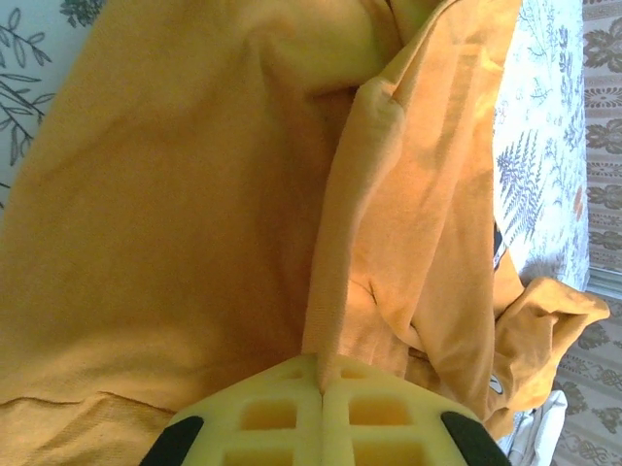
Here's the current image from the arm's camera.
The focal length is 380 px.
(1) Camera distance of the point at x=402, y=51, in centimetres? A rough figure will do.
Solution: 13 cm
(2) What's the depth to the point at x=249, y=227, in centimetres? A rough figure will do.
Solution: 12 cm
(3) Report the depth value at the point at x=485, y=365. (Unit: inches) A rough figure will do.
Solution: 8 in
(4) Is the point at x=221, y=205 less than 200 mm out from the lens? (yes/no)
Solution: yes
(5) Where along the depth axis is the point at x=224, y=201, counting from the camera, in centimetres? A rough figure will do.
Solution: 12 cm
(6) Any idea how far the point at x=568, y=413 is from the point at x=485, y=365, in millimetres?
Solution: 693 mm
